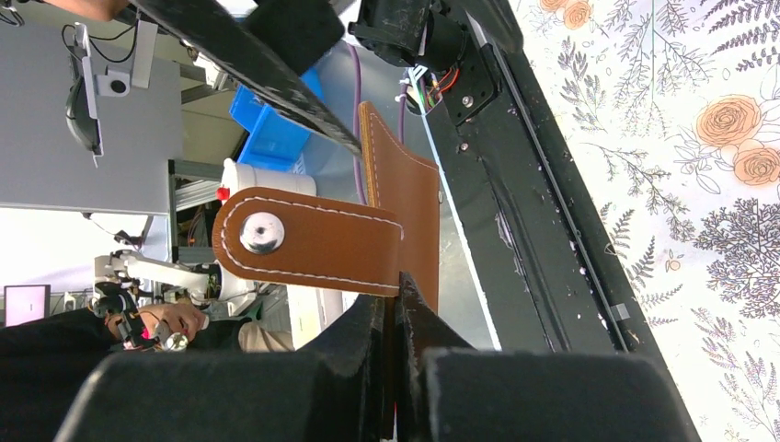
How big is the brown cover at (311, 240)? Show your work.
Real span ≈ 4.5 cm
Opposite edges: (214, 228), (398, 251)
Apparent span = √((398 - 214)² + (251 - 228)²) = 185 px
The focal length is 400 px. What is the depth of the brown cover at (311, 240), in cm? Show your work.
Distance = focal length × real span / apparent span = 400 × 4.5 / 185 = 9.7 cm
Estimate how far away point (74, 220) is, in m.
2.69
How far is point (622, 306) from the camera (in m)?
0.35
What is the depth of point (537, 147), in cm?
42.5
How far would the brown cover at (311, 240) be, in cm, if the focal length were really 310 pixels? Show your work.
Distance = focal length × real span / apparent span = 310 × 4.5 / 185 = 7.5 cm
